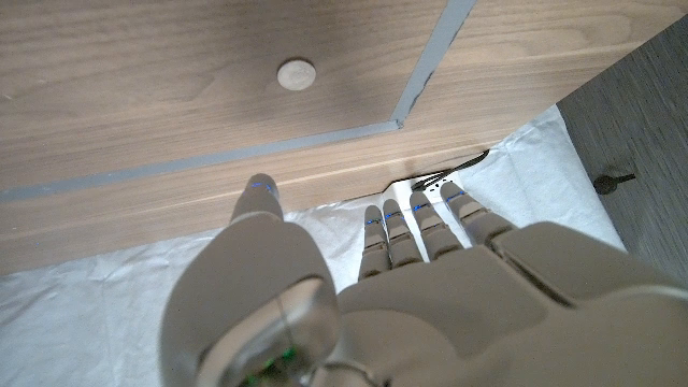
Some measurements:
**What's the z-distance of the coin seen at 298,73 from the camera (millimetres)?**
It's roughly 147 millimetres from the lens.

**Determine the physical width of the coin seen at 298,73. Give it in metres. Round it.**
I'd estimate 0.02 metres.

